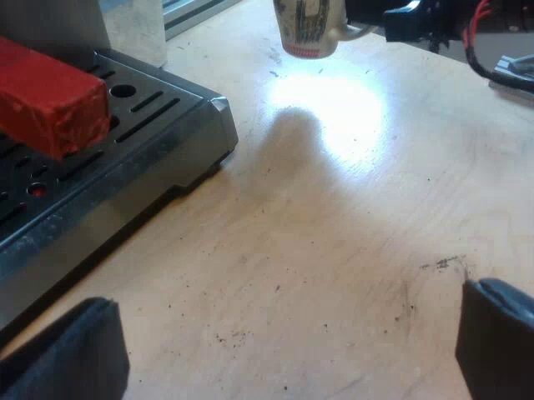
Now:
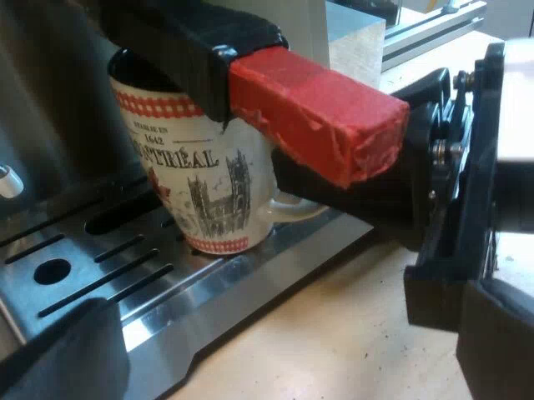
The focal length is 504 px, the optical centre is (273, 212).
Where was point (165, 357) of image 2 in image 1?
out of view
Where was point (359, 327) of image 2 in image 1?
[162, 284]
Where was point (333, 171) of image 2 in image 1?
[43, 146]
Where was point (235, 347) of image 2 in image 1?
[39, 328]
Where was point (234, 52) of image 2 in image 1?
out of view
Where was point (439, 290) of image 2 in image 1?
moved
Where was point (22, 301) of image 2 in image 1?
out of view
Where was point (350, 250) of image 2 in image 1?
[149, 215]
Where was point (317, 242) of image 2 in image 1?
[108, 213]
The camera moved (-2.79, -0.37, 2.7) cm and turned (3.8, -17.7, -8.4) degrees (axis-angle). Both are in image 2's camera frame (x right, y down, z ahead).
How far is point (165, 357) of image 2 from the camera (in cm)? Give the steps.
Same point in image 1: out of view, so can't triangulate
Estimated depth ~ 24.5 cm
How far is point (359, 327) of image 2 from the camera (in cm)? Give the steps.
Same point in image 1: (162, 284)
Lens distortion: small
Without the rotation = (162, 284) rotated by (-3.8, 17.7, 8.4) degrees = (307, 311)
Disparity in x = 307 - 359 = -52 px
Pixels from centre = 307 - 273 = 34 px
Depth = (focal length * move right - pixels from centre * move ahead) / disparity = (504 * (-2.79) - 34 * 2.7) / (-52) = (-1406.16 - 91.8) / (-52) = -1497.96 / (-52) = 28.8 cm
